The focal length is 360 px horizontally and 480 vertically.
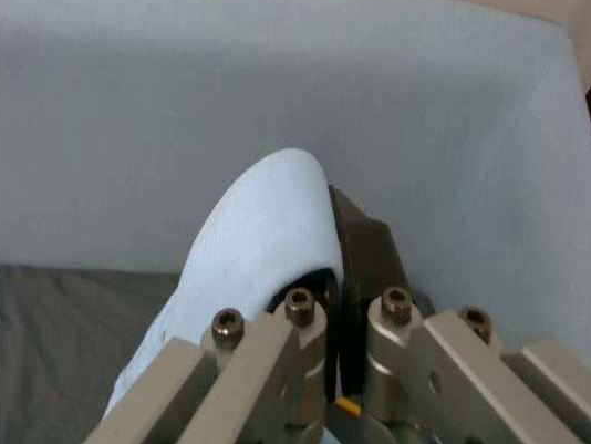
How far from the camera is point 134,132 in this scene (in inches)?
20.60

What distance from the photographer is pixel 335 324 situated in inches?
4.05

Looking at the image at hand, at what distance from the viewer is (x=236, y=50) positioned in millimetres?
460

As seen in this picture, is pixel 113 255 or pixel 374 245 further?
pixel 113 255

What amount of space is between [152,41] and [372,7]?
0.29m

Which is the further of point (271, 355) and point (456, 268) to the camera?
point (456, 268)

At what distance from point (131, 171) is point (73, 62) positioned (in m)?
0.14

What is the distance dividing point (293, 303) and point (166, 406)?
0.121 feet

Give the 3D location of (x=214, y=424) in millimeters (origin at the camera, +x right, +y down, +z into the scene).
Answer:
(-14, 25, 60)

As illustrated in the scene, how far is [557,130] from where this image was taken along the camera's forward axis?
1.527 feet

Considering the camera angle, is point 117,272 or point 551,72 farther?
point 117,272

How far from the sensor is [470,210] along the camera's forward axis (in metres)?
0.57

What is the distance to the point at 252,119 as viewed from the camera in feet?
1.68

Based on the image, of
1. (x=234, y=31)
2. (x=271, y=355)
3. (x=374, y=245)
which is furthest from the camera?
(x=234, y=31)

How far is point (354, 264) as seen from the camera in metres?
0.10

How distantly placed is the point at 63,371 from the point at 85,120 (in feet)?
0.98

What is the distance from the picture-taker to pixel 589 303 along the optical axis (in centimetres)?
41.3

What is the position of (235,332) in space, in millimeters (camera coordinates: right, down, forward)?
(-14, 20, 85)

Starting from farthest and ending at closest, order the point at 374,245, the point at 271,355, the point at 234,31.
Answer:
the point at 234,31 > the point at 374,245 > the point at 271,355

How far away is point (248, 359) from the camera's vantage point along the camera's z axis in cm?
7.3

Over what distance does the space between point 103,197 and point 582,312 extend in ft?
2.25

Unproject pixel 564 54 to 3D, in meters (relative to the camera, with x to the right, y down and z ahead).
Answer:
(0.369, -0.172, 0.491)

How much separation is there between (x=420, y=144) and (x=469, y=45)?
0.389 ft
